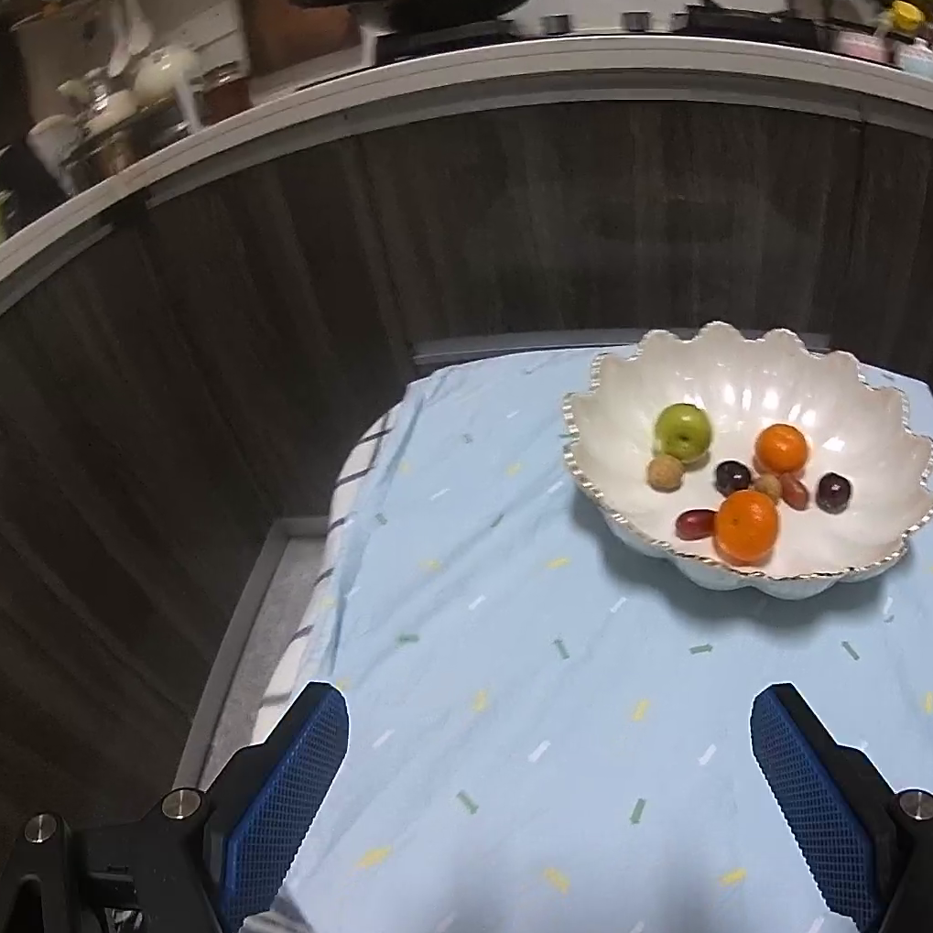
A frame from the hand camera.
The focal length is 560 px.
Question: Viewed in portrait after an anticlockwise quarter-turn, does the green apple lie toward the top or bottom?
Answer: Top.

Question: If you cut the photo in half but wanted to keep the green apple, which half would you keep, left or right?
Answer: Right.

